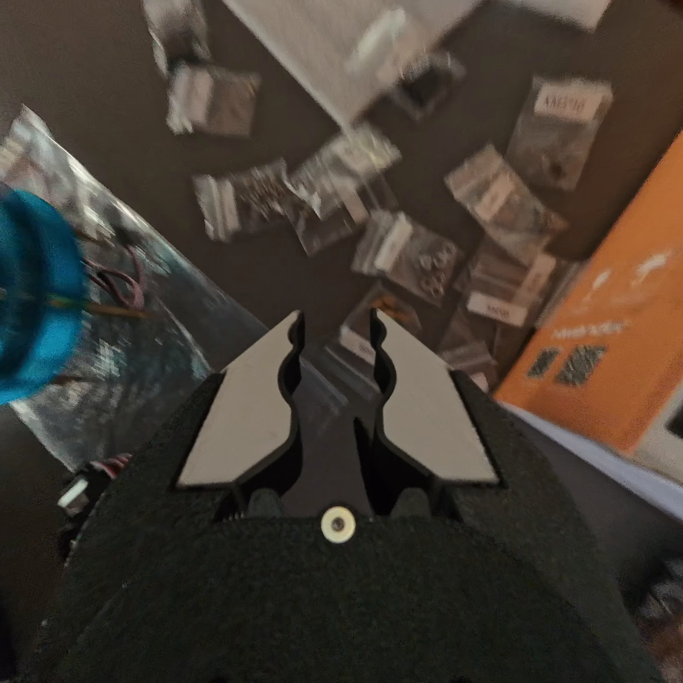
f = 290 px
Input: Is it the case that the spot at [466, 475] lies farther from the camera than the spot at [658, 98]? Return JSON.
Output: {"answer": false}
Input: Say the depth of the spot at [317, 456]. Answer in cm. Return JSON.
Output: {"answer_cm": 18}
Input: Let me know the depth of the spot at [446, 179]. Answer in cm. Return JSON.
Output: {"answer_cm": 17}
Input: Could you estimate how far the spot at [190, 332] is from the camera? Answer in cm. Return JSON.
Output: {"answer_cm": 19}
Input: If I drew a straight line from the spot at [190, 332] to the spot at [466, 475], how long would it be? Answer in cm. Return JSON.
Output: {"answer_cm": 18}
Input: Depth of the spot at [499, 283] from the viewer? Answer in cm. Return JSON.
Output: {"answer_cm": 16}
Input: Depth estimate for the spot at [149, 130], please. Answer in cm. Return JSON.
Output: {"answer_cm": 20}
